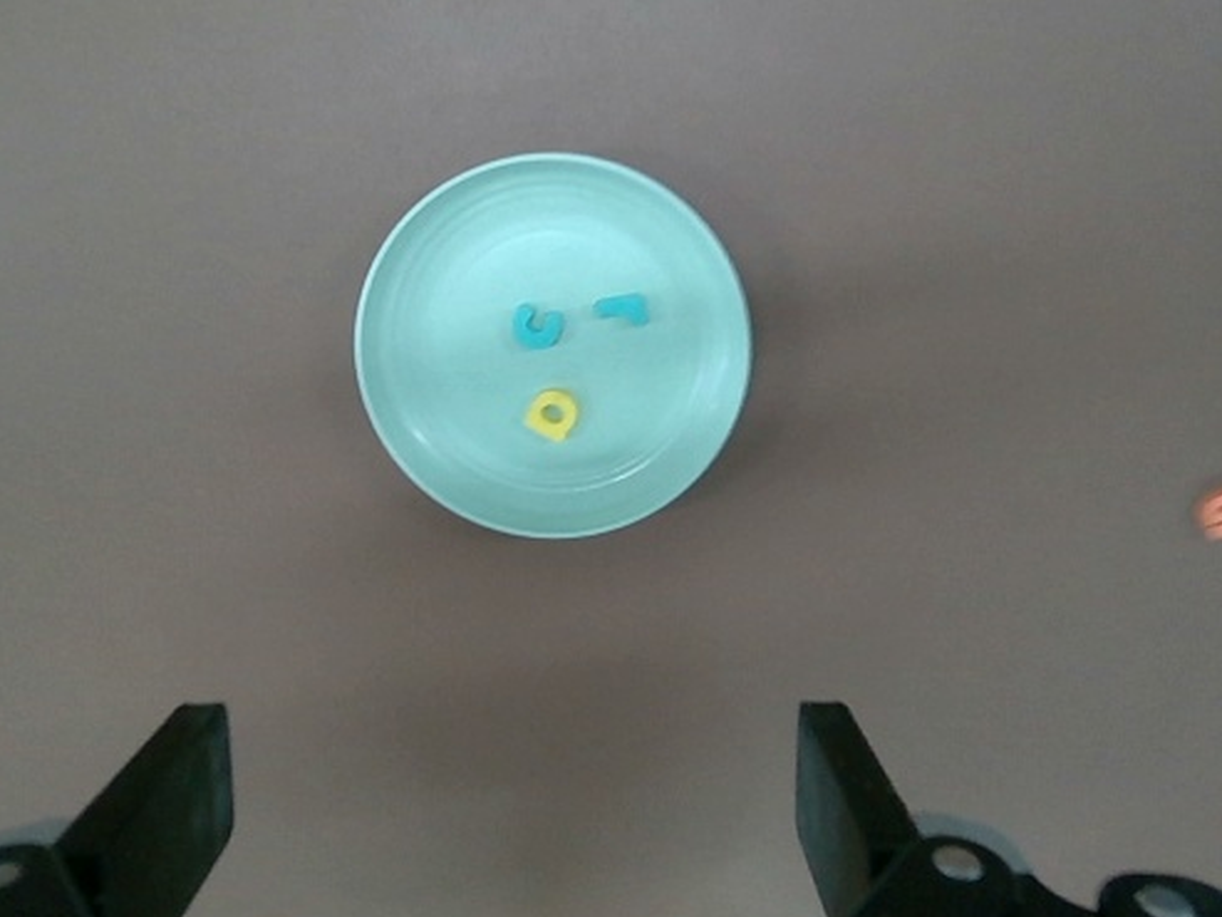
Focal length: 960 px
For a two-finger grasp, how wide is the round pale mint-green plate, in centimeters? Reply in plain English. That'd be about 19.7 centimetres.
